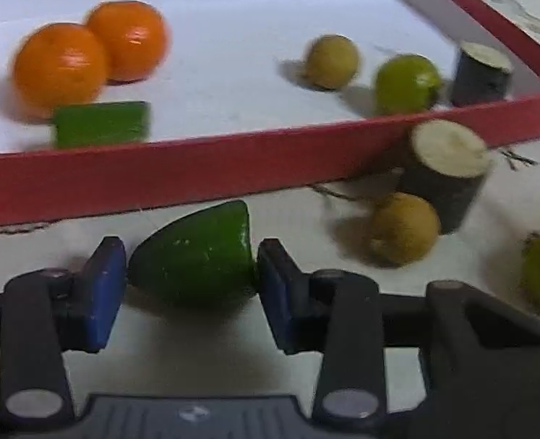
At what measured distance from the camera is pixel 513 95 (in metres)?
0.31

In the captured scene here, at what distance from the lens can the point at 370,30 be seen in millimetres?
344

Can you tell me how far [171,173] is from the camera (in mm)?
188

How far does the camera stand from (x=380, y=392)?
7.1cm

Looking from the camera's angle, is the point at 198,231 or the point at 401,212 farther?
the point at 401,212

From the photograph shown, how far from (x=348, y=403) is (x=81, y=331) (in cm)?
5.4

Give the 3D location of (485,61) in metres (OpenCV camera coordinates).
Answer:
(0.117, -0.079, 0.264)

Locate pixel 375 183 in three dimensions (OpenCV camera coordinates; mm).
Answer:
(46, -15, 231)

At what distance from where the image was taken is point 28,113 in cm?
22.7

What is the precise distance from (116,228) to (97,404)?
5.20 inches

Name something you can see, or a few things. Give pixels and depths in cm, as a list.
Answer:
- red tray [136,174]: 18.2 cm
- cut stem chunk [447,171]: 19.5 cm
- small tan fruit [402,228]: 18.8 cm

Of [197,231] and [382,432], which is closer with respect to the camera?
[382,432]

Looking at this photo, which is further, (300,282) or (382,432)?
(300,282)

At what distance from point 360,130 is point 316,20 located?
0.17 metres

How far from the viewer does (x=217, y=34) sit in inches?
11.99

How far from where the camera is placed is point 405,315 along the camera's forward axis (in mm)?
101

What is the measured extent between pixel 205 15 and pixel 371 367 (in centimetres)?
29.3

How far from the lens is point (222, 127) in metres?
0.24
